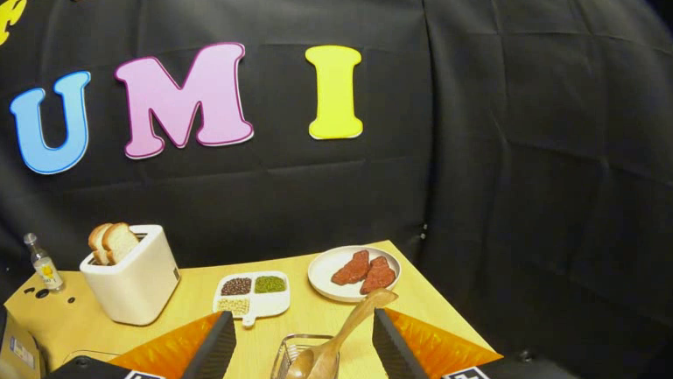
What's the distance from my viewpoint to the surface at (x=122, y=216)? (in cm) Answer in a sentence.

The distance between the lens and the surface at (x=122, y=216) is 60 cm.

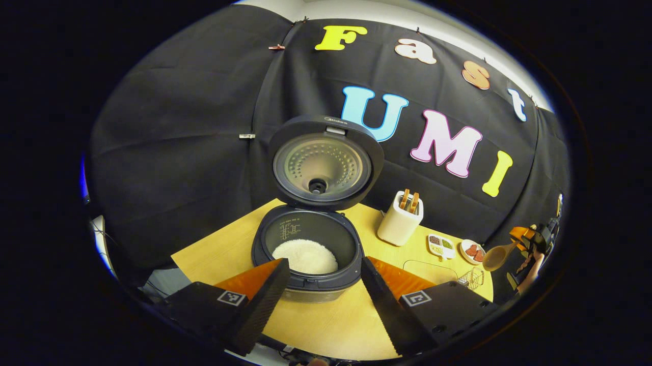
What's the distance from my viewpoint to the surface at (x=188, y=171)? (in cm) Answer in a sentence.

The distance between the lens and the surface at (x=188, y=171) is 56 cm.

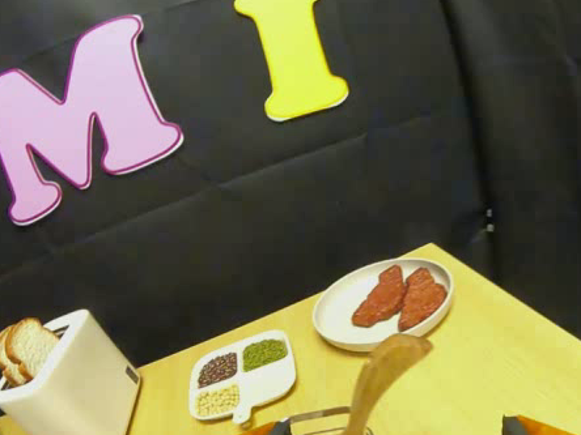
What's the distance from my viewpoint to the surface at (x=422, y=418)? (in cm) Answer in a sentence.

The distance between the lens and the surface at (x=422, y=418) is 35 cm.

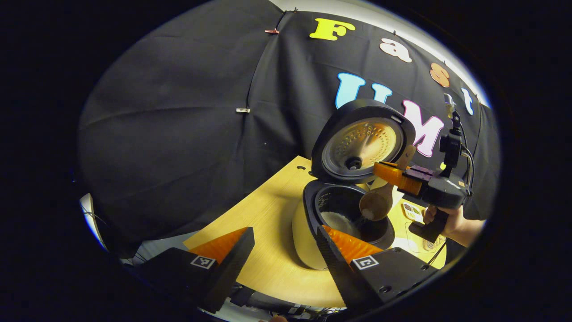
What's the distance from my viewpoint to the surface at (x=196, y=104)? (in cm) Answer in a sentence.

The distance between the lens and the surface at (x=196, y=104) is 49 cm.

